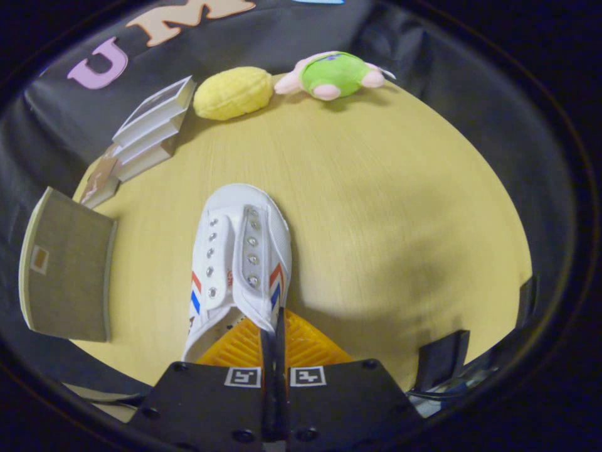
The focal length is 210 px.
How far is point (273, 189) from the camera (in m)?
0.234
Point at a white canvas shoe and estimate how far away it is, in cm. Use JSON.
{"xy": [241, 248], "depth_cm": 15.0}
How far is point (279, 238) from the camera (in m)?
0.172
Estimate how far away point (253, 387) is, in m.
0.059
